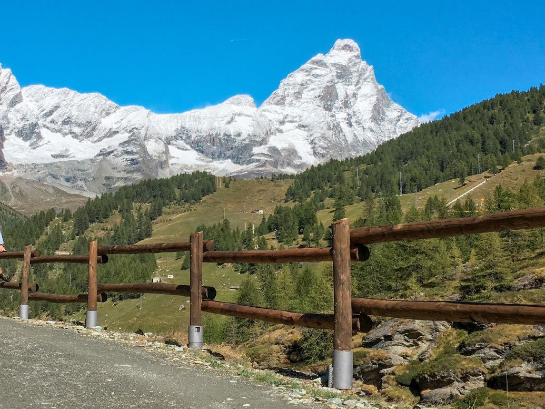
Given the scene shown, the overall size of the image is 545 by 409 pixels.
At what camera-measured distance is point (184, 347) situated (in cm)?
1424

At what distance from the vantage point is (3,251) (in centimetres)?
1949

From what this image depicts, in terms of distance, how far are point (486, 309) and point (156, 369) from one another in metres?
5.44

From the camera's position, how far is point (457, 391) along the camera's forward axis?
1791 cm

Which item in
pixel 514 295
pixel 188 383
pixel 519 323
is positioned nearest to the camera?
pixel 519 323

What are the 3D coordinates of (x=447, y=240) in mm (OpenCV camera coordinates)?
(20069, 3986, 81609)

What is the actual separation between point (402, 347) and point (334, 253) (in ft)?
51.4

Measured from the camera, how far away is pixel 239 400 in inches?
353

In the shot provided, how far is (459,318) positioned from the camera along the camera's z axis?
8554mm

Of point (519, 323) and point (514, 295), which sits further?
point (514, 295)

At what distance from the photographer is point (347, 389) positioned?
10081 mm

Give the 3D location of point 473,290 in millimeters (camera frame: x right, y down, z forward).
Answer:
(9116, 3897, 32690)

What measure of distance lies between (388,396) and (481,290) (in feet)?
72.4

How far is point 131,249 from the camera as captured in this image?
15.9m

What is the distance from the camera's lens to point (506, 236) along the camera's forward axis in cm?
6141

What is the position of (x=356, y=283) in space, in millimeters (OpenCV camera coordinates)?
(9319, 9040, 79493)

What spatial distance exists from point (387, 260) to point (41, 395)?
67.3 metres

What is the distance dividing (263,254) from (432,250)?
205 ft

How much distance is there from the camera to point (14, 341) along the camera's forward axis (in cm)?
1319

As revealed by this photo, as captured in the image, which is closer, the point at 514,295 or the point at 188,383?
the point at 188,383

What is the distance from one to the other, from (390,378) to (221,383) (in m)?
13.0

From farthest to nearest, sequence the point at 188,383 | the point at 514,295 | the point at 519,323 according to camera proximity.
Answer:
the point at 514,295 → the point at 188,383 → the point at 519,323
